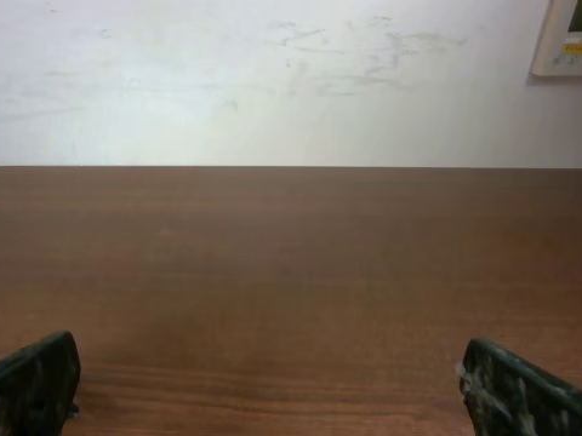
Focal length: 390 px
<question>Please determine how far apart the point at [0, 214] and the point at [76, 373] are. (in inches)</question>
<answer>20.0 inches.</answer>
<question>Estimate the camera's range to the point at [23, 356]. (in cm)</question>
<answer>7.6 centimeters.</answer>
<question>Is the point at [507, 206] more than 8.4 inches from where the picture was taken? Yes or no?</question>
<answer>Yes.</answer>
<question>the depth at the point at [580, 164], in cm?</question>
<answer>63.2 centimeters.</answer>
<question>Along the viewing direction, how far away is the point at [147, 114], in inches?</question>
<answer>23.0 inches.</answer>
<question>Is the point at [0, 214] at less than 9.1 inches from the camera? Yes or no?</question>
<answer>No.</answer>
